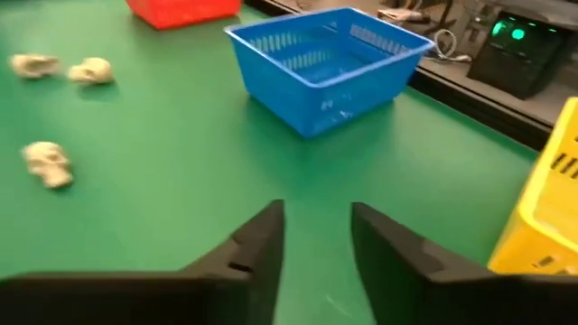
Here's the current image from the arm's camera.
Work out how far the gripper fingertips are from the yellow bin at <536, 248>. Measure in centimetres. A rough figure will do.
roughly 10 centimetres
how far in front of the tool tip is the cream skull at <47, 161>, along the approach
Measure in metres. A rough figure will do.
roughly 0.07 metres
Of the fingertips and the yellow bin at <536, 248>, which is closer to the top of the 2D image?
the fingertips
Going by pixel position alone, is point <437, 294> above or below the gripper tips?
below
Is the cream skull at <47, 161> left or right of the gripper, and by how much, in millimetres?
left by 162 millimetres
